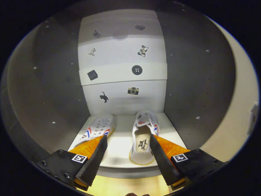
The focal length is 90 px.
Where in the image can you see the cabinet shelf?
(122,141)

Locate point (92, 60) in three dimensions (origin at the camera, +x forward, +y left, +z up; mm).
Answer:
(296, 146, 169)

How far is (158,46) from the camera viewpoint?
10.88 inches

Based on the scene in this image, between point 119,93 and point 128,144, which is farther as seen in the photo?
point 119,93

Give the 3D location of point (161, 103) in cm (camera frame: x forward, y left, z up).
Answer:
(36.9, -13.5, -2.4)

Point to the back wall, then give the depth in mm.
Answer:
(123,81), 333 mm

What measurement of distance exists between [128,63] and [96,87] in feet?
0.55

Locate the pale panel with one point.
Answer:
(241,109)

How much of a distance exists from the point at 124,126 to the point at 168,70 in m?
0.29

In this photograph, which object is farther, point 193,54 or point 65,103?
point 65,103

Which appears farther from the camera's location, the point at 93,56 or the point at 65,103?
the point at 93,56

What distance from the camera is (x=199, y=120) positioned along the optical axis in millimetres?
152

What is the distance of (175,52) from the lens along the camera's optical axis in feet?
0.72

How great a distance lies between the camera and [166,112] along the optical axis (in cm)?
35.6

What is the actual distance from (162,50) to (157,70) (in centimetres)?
9.8

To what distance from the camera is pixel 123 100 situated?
0.36 metres

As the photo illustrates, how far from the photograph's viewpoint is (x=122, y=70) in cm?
31.6

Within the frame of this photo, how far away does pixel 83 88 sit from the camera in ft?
1.11

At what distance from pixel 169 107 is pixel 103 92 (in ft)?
0.89

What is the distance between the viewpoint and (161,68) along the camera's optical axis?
0.31 metres
